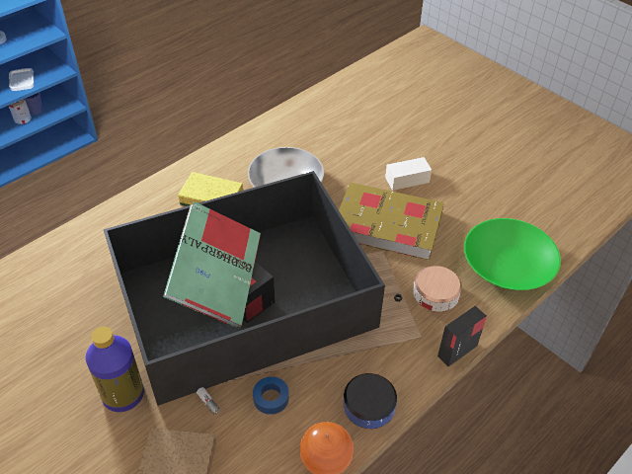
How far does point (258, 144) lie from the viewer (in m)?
1.609

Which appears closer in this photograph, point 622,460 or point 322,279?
point 622,460

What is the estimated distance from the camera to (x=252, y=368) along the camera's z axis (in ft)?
3.949

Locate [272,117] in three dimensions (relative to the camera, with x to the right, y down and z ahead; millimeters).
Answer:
(-102, -278, 1675)

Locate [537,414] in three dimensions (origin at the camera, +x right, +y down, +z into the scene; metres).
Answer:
(0.648, 0.518, 2.112)

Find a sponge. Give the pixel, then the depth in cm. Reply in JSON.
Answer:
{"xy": [205, 189], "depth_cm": 147.0}

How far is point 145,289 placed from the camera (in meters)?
1.323

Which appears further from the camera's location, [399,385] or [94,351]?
[399,385]

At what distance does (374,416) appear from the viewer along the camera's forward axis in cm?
112.4

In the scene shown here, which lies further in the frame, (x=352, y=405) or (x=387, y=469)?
(x=387, y=469)

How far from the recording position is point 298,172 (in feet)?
5.059

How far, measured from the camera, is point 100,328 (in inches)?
42.11

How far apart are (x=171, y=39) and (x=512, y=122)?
2.186 metres

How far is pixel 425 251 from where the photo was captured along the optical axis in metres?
1.374

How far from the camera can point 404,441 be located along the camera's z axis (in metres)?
2.049

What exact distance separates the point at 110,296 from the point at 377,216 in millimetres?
529

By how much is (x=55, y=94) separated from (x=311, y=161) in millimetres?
1696

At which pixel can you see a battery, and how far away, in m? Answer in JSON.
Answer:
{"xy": [208, 401], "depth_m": 1.161}

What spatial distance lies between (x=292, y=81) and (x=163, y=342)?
2.143m
